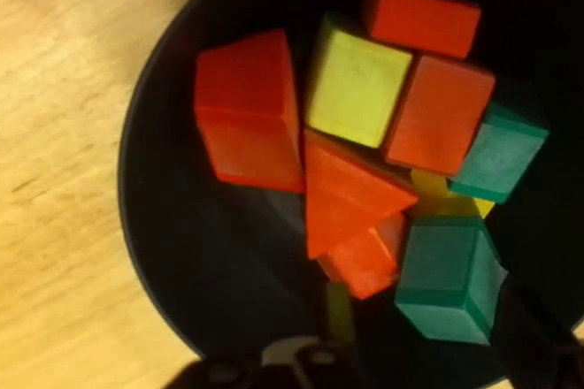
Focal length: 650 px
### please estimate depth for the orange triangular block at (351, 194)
22.6 cm

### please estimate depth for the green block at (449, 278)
22.4 cm

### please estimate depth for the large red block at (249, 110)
20.2 cm

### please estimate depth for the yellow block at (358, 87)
20.7 cm

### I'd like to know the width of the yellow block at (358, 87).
2.9 cm

